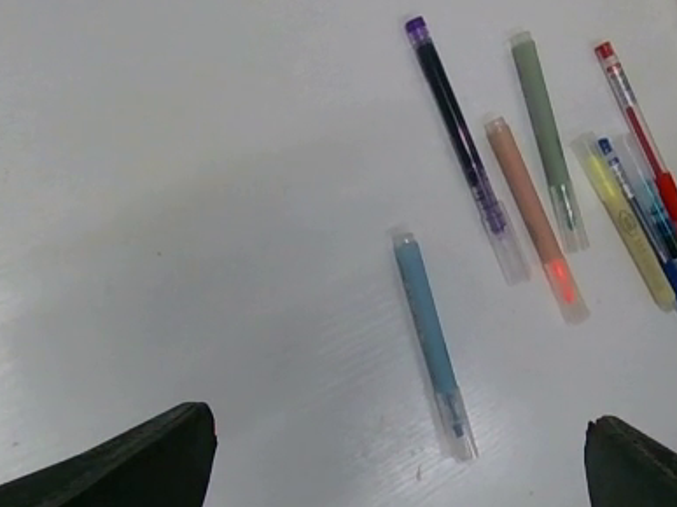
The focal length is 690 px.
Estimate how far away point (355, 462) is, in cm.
33.1
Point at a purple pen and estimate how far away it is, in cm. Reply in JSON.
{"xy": [499, 228], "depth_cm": 35.8}
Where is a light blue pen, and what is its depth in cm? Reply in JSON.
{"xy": [410, 259], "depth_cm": 33.4}
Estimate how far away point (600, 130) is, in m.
0.391
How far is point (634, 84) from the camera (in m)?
0.401
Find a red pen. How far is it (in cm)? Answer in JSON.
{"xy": [670, 194], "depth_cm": 41.0}
